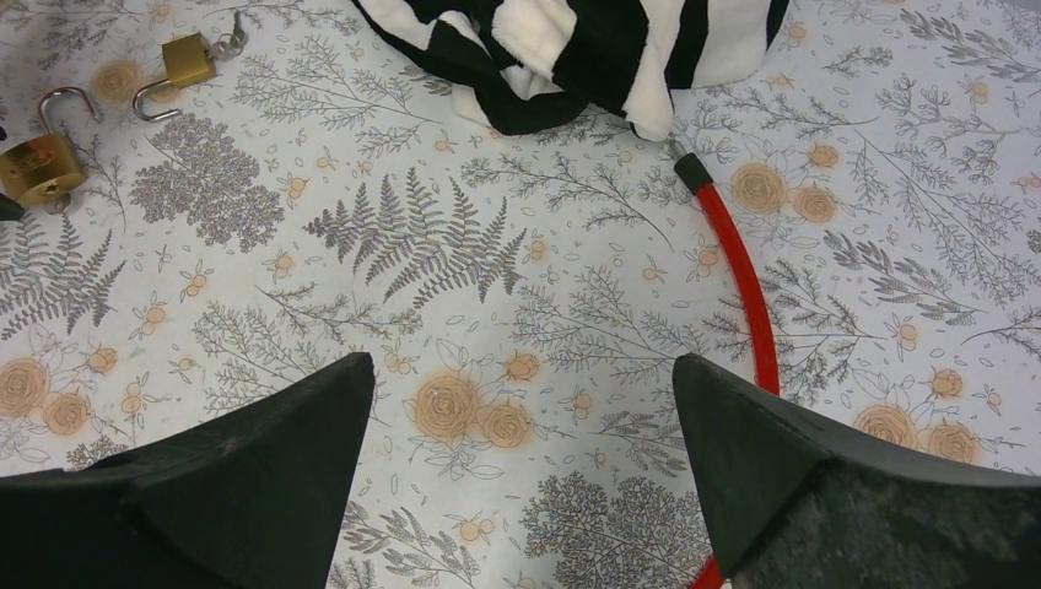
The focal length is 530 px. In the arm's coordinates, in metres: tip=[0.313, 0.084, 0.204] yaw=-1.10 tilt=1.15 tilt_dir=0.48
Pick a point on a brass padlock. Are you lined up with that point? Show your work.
Brass padlock: pixel (41, 168)
Where the gripper would land, going straight down: (535, 411)
Offset right in the picture ~ -0.349 m
Offset up in the picture ~ 0.168 m
Picture right, in the arm's axes = (cos(yaw), sin(yaw)) = (cos(-1.10), sin(-1.10)) = (0.454, -0.891)
Picture up, in the arm's axes = (-sin(yaw), cos(yaw)) = (0.891, 0.454)
Move = offset right * picture right + offset up * picture up = -0.349 * (0.454, -0.891) + 0.168 * (0.891, 0.454) = (-0.009, 0.387) m
New position = tip + move = (0.313, 0.084) + (-0.009, 0.387) = (0.304, 0.471) m
Distance to move = sqrt((-0.009)**2 + 0.387**2) = 0.387 m
Lined up (within 0.02 m)? 0.387 >= 0.02, so no
